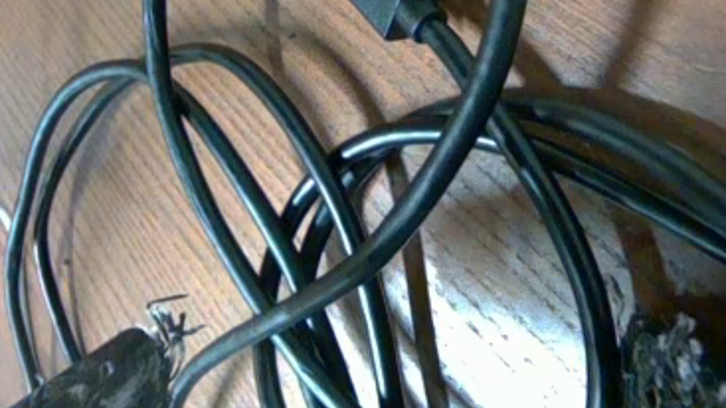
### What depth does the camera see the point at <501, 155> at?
100 mm

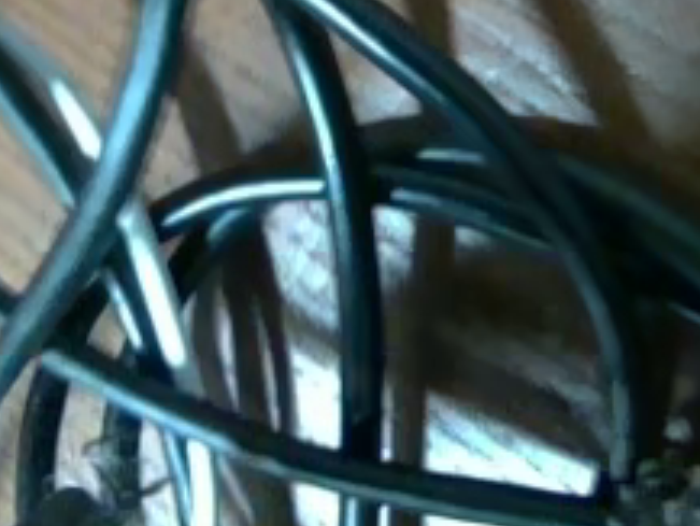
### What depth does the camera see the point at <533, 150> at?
97 mm

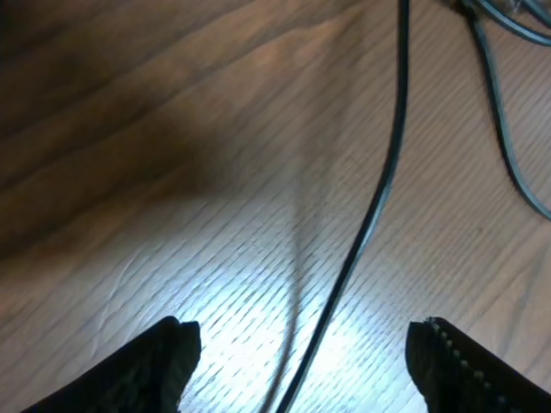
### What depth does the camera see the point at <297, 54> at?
147 mm

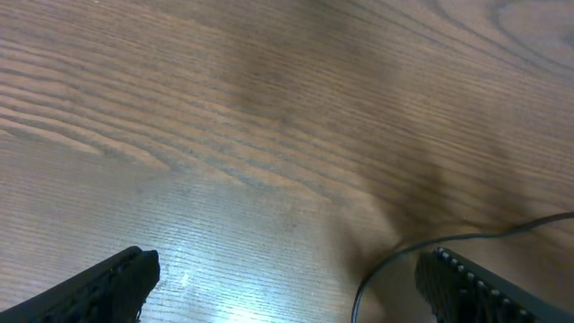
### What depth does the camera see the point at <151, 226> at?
272 mm

